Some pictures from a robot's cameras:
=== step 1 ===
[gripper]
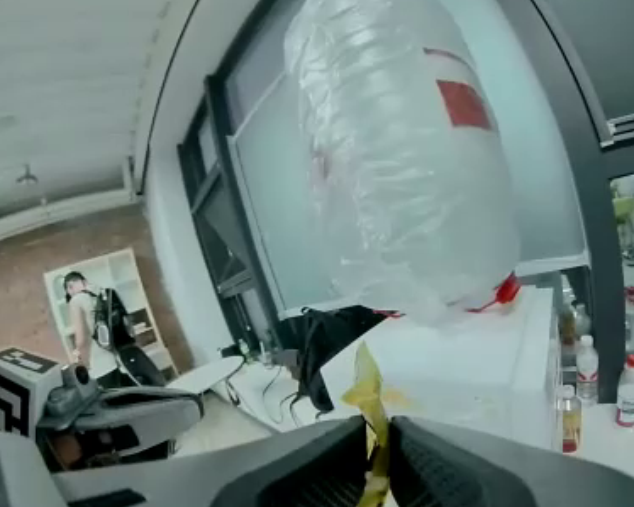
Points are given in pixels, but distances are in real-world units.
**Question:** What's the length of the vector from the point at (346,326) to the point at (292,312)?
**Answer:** Approx. 0.65 m.

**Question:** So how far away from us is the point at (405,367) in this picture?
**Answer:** Approx. 0.27 m.

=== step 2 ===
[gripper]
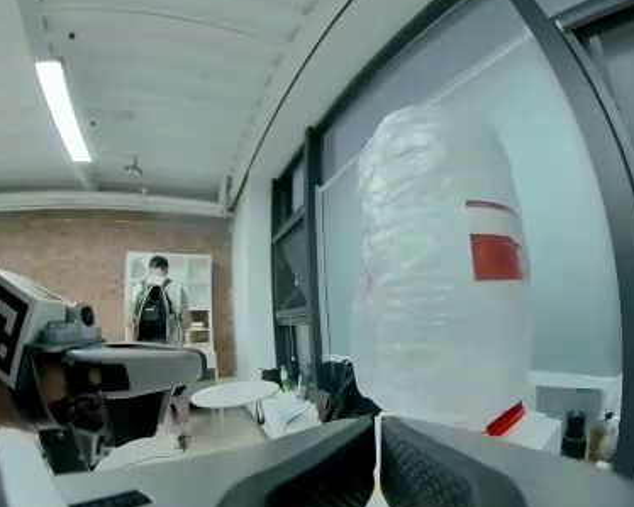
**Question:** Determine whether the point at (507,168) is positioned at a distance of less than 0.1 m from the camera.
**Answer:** No.

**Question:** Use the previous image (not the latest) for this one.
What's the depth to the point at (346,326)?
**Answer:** Approx. 1.21 m.

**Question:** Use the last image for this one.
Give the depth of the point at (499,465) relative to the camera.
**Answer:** Approx. 0.04 m.

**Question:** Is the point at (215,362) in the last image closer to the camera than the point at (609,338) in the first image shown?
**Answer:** No.

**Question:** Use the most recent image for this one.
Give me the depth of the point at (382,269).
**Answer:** Approx. 0.34 m.

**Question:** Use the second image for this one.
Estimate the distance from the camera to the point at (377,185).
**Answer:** Approx. 0.38 m.

